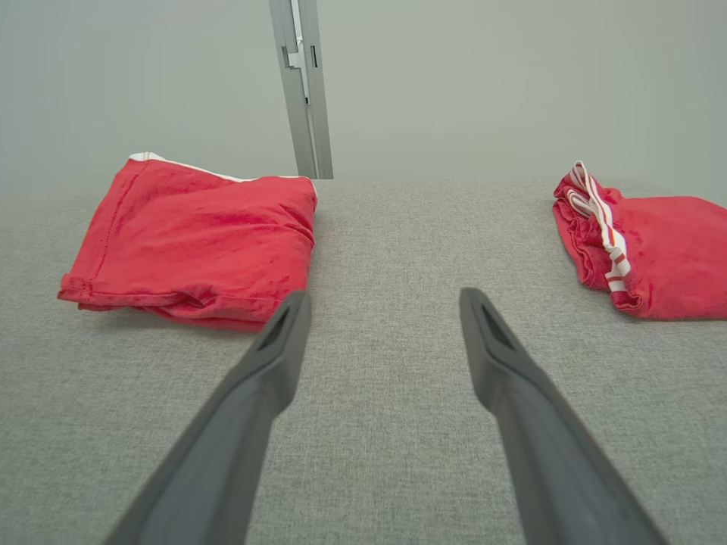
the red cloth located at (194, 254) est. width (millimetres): 167
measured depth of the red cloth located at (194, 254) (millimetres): 264
